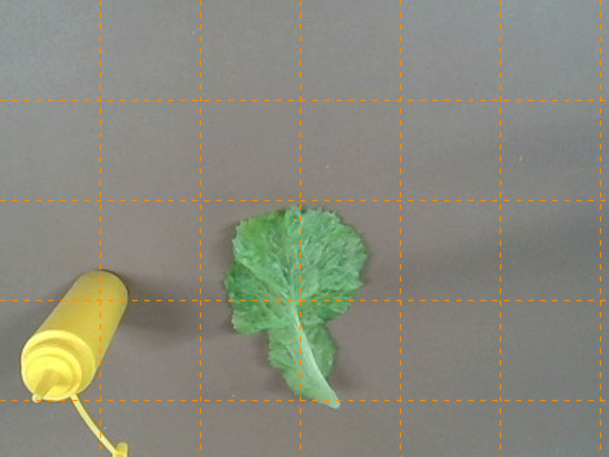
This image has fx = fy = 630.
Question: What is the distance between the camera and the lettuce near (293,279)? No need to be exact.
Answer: About 513 millimetres

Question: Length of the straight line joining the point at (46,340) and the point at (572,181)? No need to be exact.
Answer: About 423 millimetres

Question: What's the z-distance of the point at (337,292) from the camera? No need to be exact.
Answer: About 529 millimetres

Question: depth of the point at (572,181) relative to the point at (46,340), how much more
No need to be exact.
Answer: About 162 millimetres

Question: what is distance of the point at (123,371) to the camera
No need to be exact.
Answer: About 540 millimetres

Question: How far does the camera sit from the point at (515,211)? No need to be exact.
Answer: About 538 millimetres

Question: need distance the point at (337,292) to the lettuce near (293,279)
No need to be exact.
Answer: About 42 millimetres

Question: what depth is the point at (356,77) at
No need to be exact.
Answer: About 498 millimetres

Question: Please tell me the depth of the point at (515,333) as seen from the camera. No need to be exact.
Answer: About 566 millimetres

